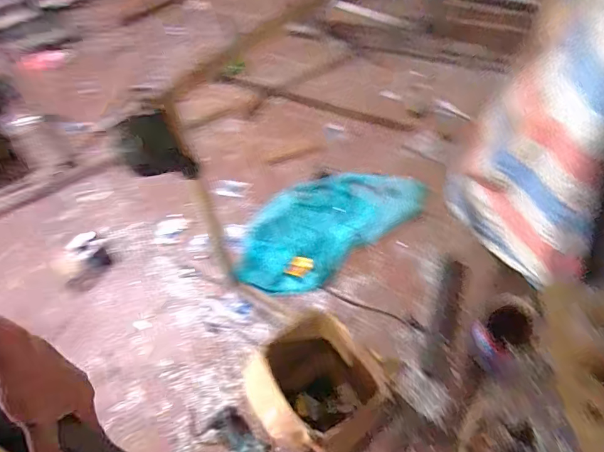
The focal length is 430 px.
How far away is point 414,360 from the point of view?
4.633 feet

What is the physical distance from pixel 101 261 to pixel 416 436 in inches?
52.86

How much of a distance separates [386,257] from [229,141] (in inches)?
39.50

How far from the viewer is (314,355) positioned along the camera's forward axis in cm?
133.4

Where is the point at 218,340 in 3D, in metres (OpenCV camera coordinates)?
(-0.290, 0.404, 1.530)

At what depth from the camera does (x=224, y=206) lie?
1.946 metres

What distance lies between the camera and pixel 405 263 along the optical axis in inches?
67.01

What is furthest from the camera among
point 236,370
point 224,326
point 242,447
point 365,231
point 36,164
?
point 36,164

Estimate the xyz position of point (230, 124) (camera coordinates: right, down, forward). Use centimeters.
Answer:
(-36.2, -51.7, 222.1)

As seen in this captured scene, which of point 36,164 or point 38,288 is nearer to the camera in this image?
point 38,288

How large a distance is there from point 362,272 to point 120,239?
1.003m

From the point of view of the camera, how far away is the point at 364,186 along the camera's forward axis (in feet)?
6.169

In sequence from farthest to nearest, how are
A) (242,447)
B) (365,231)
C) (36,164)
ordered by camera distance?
(36,164) > (365,231) > (242,447)

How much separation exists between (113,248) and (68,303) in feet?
0.879

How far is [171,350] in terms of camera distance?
5.006 feet

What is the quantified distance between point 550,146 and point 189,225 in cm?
139.4

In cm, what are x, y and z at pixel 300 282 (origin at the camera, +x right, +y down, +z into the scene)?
(-0.3, 21.6, 165.6)

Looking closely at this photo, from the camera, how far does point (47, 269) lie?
1752 mm

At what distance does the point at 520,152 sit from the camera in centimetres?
127.6

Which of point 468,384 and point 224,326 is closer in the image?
point 468,384

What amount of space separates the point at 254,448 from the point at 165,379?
1.296 feet

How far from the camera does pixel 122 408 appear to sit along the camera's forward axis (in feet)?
4.510
